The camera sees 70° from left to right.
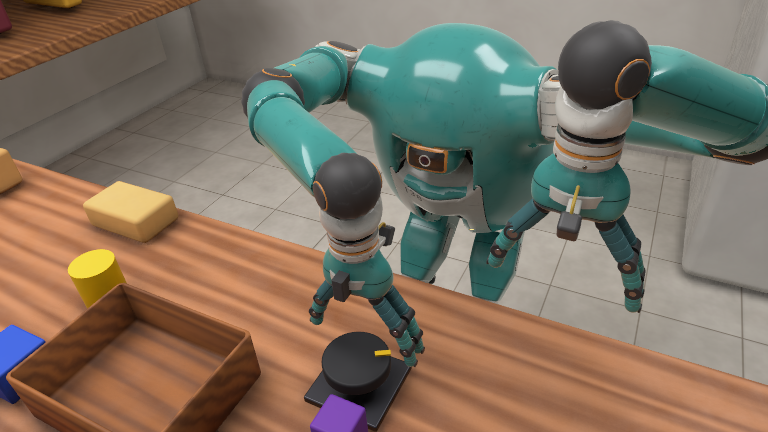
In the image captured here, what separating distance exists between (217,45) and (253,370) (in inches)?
133.64

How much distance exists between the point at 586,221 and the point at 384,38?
1.552m

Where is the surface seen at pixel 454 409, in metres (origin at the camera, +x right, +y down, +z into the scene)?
(0.097, 0.265, 0.751)

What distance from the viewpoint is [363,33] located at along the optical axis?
3.175 metres

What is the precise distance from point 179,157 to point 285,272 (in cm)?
228.7

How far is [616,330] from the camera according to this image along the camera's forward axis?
74.51 inches

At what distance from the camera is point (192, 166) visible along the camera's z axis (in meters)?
2.943

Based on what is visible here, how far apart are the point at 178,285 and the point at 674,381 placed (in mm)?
812

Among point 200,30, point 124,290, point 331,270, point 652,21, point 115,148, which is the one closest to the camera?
point 331,270

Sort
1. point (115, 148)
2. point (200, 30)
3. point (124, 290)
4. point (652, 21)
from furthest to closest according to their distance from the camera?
1. point (200, 30)
2. point (115, 148)
3. point (652, 21)
4. point (124, 290)

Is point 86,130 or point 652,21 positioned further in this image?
point 86,130

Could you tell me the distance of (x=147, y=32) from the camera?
11.129ft

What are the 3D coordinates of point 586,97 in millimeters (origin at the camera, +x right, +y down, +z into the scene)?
(165, -96, 446)

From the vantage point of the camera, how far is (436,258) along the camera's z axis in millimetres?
1396

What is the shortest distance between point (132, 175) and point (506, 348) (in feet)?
8.528

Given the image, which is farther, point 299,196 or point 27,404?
point 299,196

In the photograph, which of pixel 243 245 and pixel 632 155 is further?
pixel 632 155

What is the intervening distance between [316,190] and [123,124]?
3.268 metres

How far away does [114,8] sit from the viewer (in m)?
2.351

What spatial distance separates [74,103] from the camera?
307.0 centimetres

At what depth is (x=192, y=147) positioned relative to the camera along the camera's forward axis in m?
3.115

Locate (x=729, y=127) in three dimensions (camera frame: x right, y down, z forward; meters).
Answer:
(0.329, -0.084, 0.521)

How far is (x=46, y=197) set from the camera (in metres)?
1.240
